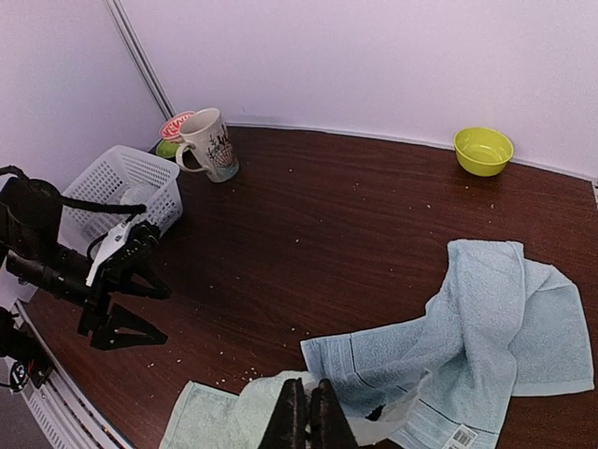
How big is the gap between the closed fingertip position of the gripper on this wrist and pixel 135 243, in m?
0.245

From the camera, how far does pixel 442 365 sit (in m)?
0.309

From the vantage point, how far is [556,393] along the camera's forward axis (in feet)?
0.867

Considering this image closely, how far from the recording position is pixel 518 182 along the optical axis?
1.588 ft

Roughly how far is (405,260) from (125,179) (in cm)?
70.8

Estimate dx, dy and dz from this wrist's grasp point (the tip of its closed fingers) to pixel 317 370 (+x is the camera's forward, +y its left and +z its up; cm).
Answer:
(26.9, -1.5, -12.7)

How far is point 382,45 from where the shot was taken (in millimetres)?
504

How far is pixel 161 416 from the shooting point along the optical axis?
14.26 inches

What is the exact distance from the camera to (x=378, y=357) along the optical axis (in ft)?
1.193

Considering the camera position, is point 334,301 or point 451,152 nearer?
point 334,301

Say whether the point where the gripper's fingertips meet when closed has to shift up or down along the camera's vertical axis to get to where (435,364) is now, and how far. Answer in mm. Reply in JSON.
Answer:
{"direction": "down", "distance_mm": 103}

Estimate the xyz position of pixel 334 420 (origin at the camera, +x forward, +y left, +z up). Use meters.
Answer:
(0.067, -0.007, -0.048)

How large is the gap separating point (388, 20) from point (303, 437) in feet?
1.923

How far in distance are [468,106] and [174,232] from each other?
0.619 m

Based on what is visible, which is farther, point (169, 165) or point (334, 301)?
point (169, 165)

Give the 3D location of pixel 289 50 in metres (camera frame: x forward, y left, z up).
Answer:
(0.596, 0.030, 0.358)

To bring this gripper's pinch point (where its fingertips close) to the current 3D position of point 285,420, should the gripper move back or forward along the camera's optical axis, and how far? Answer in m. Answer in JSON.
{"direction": "back", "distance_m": 0.024}

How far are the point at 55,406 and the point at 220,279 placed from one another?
16.27 inches

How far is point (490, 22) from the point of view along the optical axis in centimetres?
37.8

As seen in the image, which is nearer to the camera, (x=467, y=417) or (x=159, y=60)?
(x=467, y=417)

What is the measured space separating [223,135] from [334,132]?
247 mm

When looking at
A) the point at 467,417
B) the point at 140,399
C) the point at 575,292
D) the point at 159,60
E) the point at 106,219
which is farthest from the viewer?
the point at 159,60

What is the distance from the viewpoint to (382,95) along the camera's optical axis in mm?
586

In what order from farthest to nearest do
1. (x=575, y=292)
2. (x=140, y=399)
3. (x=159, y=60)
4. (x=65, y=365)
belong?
(x=159, y=60), (x=65, y=365), (x=140, y=399), (x=575, y=292)

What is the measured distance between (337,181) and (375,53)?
25.6 centimetres

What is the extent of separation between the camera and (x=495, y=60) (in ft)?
1.380

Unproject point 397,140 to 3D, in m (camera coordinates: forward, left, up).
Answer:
(0.623, -0.194, 0.169)
